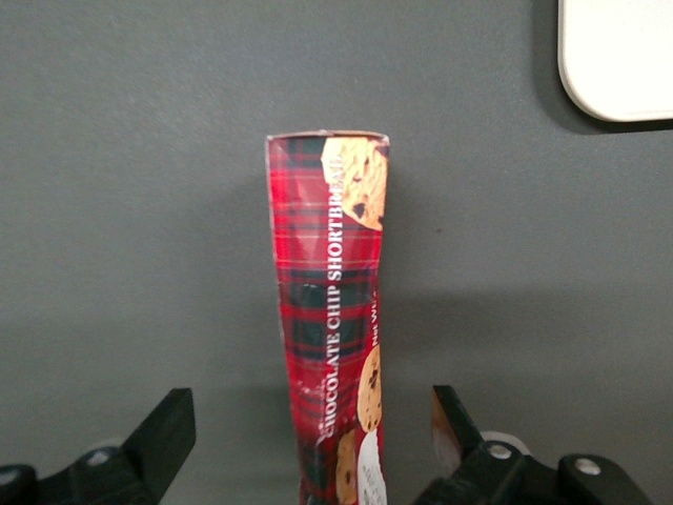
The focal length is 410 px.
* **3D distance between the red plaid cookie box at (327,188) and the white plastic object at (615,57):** 18.7 cm.
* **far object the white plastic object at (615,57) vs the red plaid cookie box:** The white plastic object.
